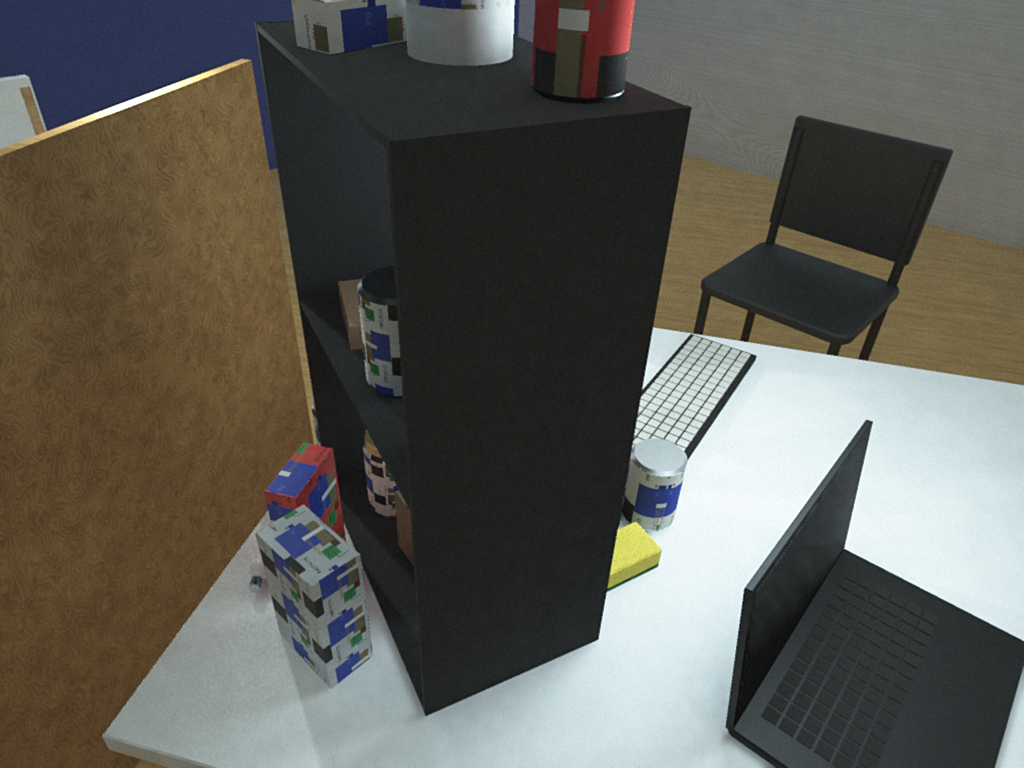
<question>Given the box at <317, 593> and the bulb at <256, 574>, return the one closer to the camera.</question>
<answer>The closer one is the box.</answer>
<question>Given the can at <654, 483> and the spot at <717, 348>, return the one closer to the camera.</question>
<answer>The closer one is the can at <654, 483>.</answer>
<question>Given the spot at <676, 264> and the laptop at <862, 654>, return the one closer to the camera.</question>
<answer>The closer one is the laptop at <862, 654>.</answer>
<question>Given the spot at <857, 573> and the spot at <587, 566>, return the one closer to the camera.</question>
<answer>The closer one is the spot at <587, 566>.</answer>
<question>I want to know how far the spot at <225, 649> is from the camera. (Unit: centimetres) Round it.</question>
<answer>Looks like 82 cm.</answer>
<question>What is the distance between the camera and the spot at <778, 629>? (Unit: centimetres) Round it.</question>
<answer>About 78 cm.</answer>
